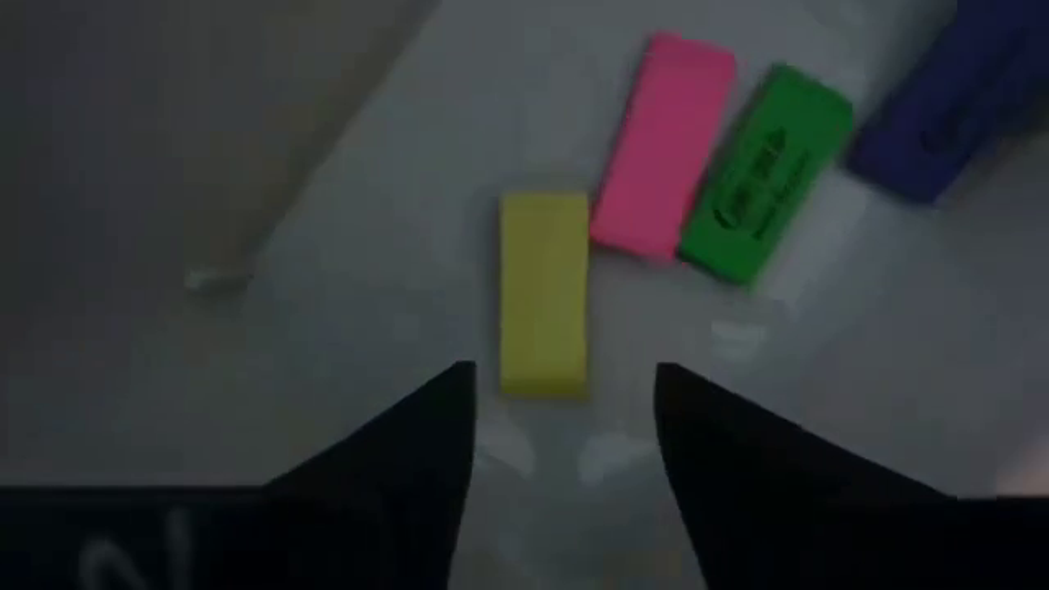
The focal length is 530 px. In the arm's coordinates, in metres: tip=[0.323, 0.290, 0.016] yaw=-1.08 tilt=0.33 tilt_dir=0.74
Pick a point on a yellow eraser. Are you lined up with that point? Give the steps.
Yellow eraser: at (544, 294)
Where the gripper would land: (576, 379)
Offset right in the picture ≈ -0.008 m
Offset up in the picture ≈ 0.020 m
Picture right, in the arm's axes = (cos(yaw), sin(yaw)) = (cos(-1.08), sin(-1.08)) = (0.471, -0.882)
Picture up, in the arm's axes = (-sin(yaw), cos(yaw)) = (0.882, 0.471)
Move = offset right × picture right + offset up × picture up = -0.008 × (0.471, -0.882) + 0.020 × (0.882, 0.471) = (0.014, 0.016) m
Target = tip + move = (0.323, 0.290) + (0.014, 0.016) = (0.337, 0.306) m
Distance to move = √(0.014² + 0.016²) = 0.021 m
Lined up (within 0.02 m)? 0.021 ≥ 0.02, so no
